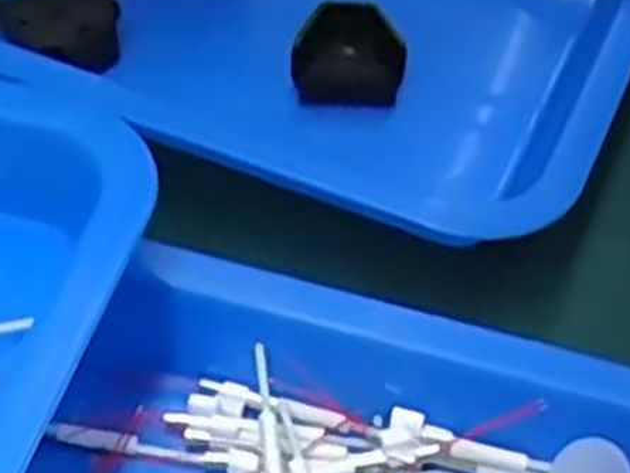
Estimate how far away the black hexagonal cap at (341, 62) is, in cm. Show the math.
Edge pixels: (290, 55), (407, 55)
Actual span ≈ 4.1 cm
Apparent span = 407 - 290 = 117 px
Focal length ≈ 1110 px
Distance = focal length · actual span / apparent span = 1110 · 4.1 / 117 = 38.9 cm
